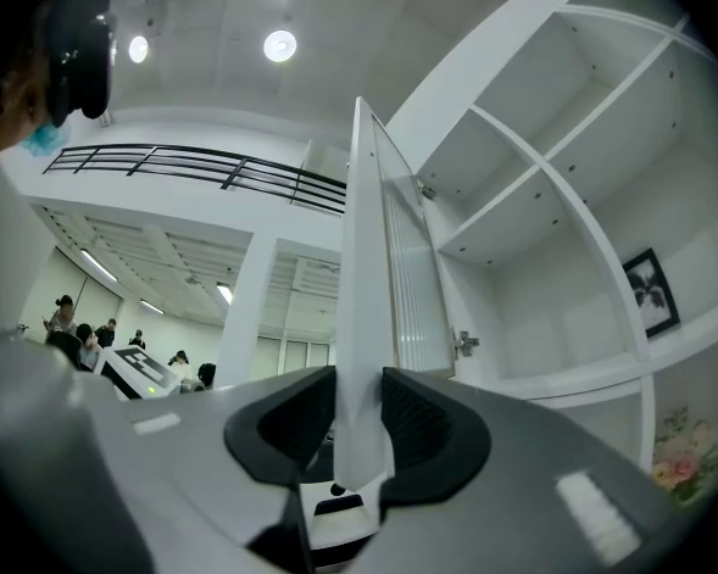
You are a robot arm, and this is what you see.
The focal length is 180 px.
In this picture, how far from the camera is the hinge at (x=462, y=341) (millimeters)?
308 mm.
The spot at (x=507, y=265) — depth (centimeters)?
43.0 cm.
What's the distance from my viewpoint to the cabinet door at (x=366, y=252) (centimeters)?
13.2 cm.
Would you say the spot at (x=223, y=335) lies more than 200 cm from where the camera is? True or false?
False.
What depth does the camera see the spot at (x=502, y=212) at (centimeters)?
28.5 cm.
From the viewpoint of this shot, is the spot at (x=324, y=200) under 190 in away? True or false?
True.
